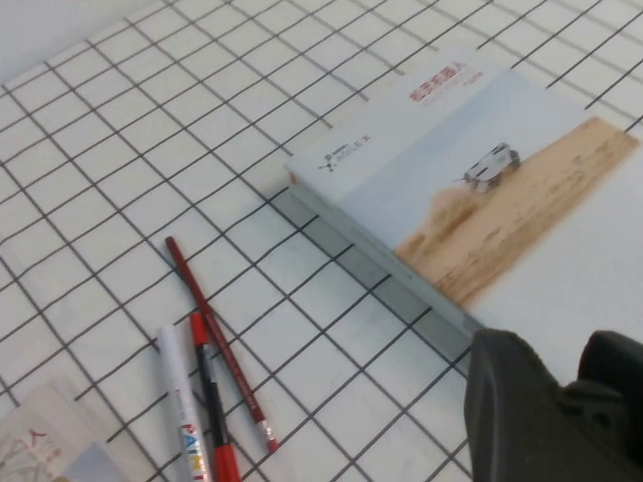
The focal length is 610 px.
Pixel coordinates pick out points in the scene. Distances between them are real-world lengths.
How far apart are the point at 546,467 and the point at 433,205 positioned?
0.389 m

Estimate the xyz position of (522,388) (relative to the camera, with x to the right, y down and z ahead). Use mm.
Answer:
(30, 20, 90)

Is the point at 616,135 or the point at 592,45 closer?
the point at 616,135

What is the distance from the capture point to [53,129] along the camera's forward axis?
563 millimetres

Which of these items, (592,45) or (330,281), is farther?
(592,45)

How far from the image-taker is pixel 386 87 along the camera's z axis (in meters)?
0.568

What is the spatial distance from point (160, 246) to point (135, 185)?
0.233ft

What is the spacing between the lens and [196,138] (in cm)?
54.7

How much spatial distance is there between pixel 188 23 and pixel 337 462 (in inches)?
18.55

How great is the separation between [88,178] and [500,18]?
1.400ft

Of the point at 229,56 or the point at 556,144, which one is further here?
the point at 229,56

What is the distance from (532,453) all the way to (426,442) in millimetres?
336

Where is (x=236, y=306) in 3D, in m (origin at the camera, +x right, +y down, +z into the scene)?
(-0.059, 0.042, 0.450)

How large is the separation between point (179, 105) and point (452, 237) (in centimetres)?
29.3

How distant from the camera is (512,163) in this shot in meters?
0.465

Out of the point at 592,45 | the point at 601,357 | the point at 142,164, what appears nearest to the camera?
the point at 601,357

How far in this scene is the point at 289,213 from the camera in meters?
0.494

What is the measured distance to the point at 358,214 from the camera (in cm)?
44.6

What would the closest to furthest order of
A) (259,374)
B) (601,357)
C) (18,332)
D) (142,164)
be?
(601,357) < (259,374) < (18,332) < (142,164)

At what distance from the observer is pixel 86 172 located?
53.2cm

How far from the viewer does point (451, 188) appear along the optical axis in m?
0.455

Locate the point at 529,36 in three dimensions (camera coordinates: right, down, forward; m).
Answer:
(0.208, -0.208, 0.598)

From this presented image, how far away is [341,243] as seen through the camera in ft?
1.557
